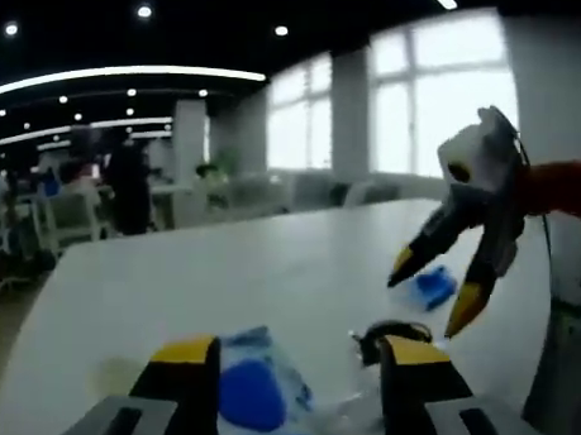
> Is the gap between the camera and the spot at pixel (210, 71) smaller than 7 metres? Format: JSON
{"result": true}
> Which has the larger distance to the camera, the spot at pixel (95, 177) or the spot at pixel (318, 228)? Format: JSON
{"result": "spot at pixel (95, 177)"}
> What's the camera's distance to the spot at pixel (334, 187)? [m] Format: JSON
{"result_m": 2.91}
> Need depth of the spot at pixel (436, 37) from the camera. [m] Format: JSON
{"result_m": 2.05}
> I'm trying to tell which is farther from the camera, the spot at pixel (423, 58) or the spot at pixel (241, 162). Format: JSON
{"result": "spot at pixel (241, 162)"}
